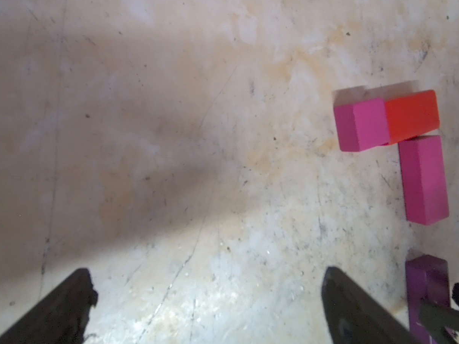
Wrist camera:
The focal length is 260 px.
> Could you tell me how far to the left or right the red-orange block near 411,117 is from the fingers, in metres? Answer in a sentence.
The TCP must translate sideways to align with the red-orange block near 411,117, by 0.150m right.
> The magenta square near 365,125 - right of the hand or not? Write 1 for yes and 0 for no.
1
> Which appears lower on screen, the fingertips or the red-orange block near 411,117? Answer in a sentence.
The fingertips are lower in the image.
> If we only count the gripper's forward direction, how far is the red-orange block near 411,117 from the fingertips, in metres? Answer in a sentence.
For the fingertips to be even with the red-orange block near 411,117, the arm must advance 0.108m.
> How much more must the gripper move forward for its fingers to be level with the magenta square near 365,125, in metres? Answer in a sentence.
The forward distance from the fingertips along the approach axis to the magenta square near 365,125 is 0.089m.
